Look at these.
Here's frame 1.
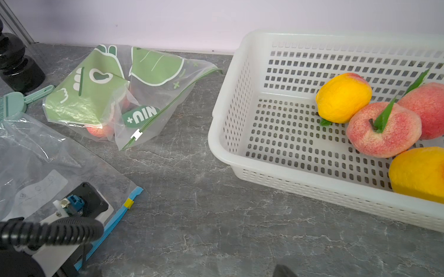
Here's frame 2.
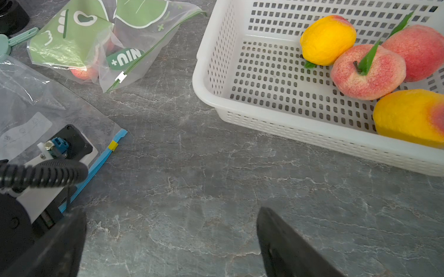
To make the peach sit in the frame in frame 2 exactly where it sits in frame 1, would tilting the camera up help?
yes
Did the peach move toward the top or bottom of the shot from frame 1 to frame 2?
top
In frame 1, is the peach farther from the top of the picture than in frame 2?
yes
